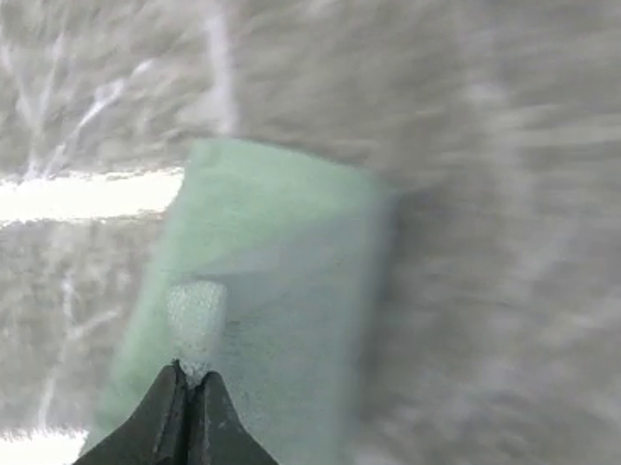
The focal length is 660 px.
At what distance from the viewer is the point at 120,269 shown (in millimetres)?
288

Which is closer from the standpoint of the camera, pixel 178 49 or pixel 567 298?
pixel 178 49

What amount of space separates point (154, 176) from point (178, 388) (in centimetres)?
17.9

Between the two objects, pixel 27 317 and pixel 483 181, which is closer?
pixel 27 317

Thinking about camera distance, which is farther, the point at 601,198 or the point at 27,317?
the point at 601,198

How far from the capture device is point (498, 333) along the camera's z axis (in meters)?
0.31

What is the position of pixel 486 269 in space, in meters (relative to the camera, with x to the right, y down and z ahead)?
(0.077, 0.017, 0.306)

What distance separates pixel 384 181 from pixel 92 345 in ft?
0.49

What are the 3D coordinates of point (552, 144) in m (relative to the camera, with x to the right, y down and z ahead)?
(0.104, -0.037, 0.308)

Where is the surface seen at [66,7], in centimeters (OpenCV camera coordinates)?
(-10.4, -9.6, 28.3)

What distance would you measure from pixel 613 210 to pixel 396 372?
118 millimetres

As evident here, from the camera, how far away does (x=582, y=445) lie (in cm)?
31.4

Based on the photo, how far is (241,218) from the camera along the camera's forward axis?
0.950 ft

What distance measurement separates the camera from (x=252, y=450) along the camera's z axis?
0.09 meters

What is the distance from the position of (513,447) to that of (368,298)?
9.8 centimetres

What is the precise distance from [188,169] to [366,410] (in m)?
0.14

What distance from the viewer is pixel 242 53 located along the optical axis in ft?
0.96

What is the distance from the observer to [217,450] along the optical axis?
3.64 inches

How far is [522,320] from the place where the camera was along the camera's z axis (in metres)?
0.31

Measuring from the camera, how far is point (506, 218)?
1.006 ft

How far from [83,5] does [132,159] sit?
0.223ft
